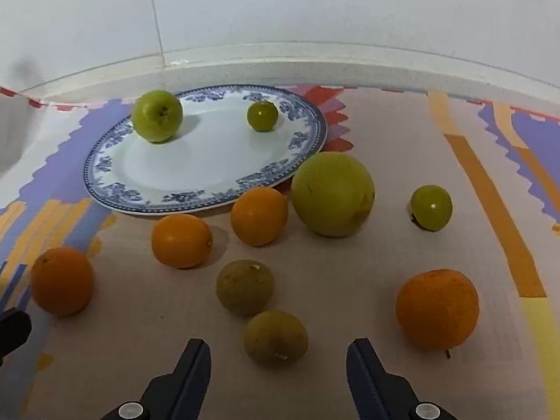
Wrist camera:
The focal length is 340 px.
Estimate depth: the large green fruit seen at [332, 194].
0.176 m

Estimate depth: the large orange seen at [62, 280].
0.156 m

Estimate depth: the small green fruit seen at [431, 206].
0.193 m

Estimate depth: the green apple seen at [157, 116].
0.269 m

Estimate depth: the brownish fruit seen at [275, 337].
0.139 m

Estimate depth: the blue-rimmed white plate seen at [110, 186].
0.239 m

